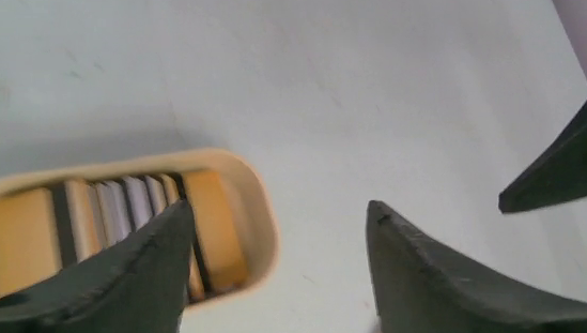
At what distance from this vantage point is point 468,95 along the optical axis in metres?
0.553

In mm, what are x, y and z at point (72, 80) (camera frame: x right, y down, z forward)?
(-163, -63, 332)

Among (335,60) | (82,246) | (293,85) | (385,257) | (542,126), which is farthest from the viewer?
(542,126)

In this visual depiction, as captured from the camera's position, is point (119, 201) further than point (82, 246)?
Yes

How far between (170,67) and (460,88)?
13.71 inches

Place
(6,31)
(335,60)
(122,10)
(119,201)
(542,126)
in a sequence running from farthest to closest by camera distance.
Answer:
1. (542,126)
2. (335,60)
3. (122,10)
4. (6,31)
5. (119,201)

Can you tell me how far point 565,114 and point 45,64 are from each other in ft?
2.118

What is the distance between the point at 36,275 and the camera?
254 millimetres

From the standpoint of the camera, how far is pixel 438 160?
0.489m

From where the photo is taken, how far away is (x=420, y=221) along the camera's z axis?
1.467 ft

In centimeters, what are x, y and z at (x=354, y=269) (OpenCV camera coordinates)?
(5.2, 8.7, 39.4)

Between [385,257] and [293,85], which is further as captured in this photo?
[293,85]

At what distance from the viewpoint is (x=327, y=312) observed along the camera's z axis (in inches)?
14.49

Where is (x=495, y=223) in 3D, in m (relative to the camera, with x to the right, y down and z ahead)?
(0.217, 0.061, 0.498)

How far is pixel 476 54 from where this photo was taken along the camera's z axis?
59.1 centimetres

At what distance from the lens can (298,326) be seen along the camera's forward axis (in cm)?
35.3

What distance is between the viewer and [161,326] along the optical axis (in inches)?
4.26

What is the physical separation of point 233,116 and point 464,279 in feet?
1.052

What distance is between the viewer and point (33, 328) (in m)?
0.054

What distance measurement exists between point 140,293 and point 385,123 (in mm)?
404

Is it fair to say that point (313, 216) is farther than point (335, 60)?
No

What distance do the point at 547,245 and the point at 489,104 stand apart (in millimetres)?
177

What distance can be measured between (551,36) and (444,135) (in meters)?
0.344
